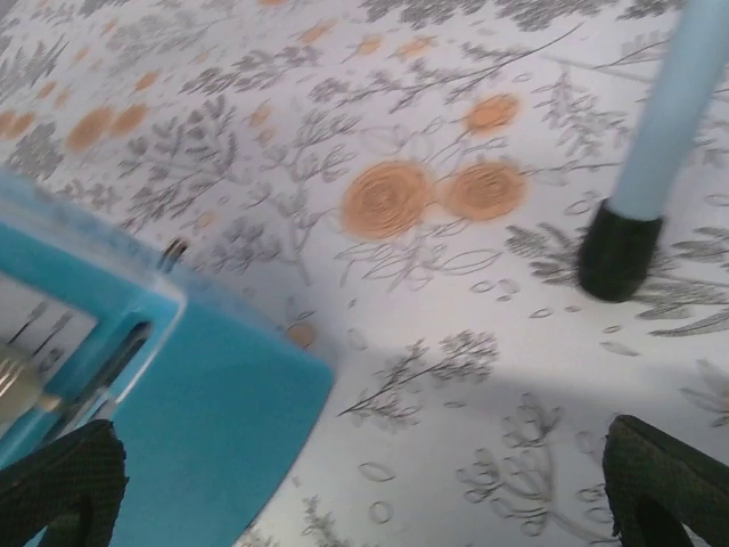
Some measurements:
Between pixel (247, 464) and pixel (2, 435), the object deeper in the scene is pixel (247, 464).
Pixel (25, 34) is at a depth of 51.8 centimetres.
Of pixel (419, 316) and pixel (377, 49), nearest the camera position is pixel (419, 316).
